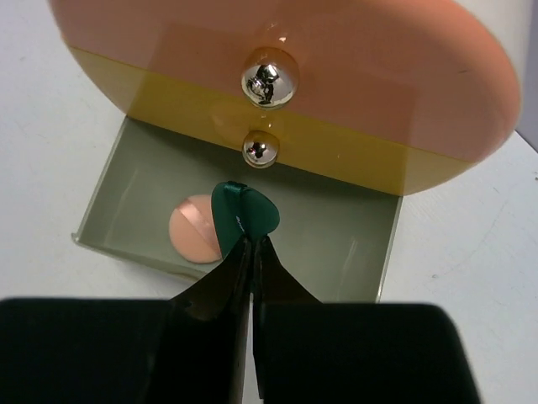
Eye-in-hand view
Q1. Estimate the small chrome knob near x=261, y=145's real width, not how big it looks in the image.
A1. around 2.1 centimeters

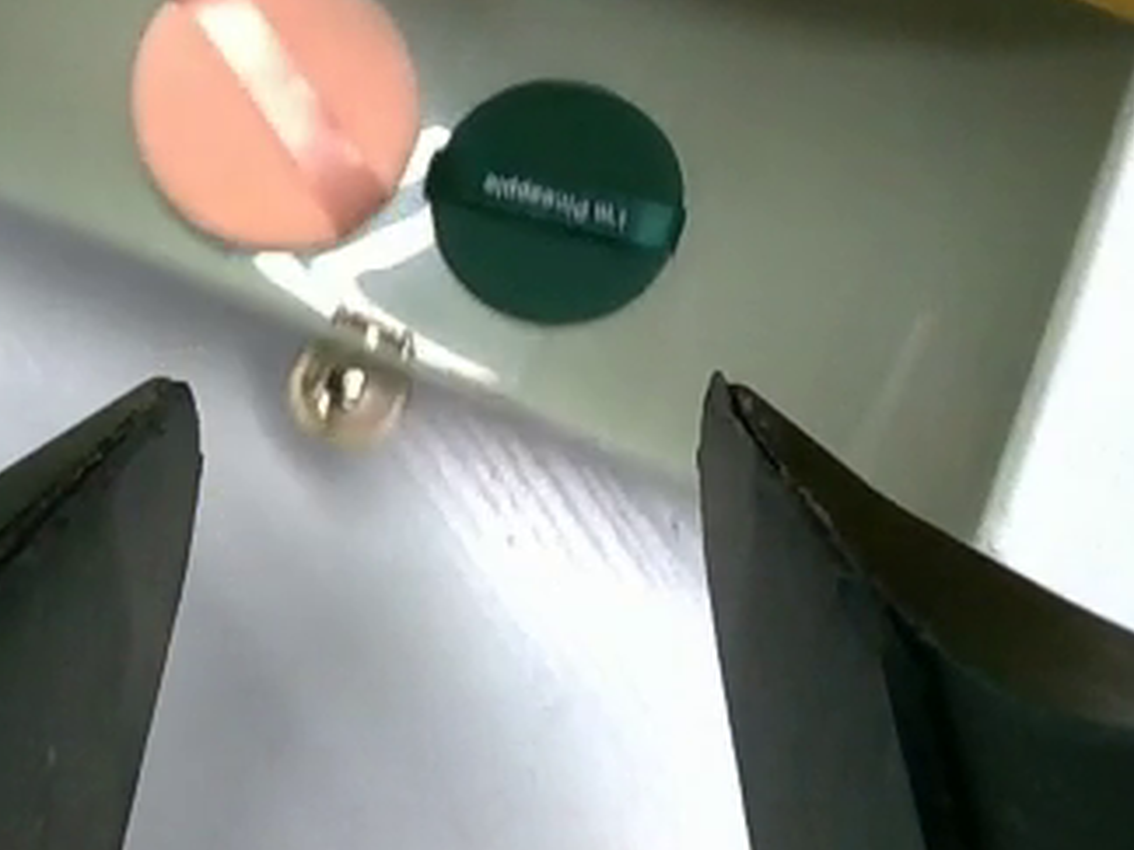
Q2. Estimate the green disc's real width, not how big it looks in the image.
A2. around 5.2 centimeters

